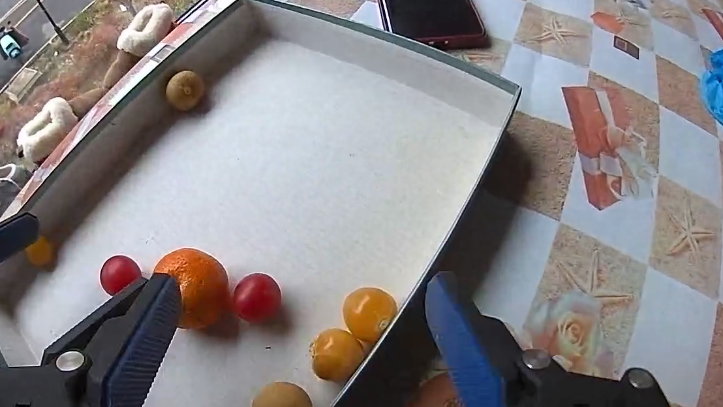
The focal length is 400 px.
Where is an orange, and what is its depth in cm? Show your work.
Pixel: (201, 278)
Endpoints: (179, 249), (213, 323)
Apparent size = sqrt((213 - 179)^2 + (323 - 249)^2) = 81 px
Physical size: about 3.7 cm
Depth = focal length * physical size / apparent size = 400 * 3.7 / 81 = 18.3 cm
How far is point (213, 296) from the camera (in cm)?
16.9
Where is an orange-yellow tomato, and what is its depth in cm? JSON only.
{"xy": [335, 352], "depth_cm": 14.9}
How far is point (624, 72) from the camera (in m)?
0.223
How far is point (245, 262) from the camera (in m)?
0.200
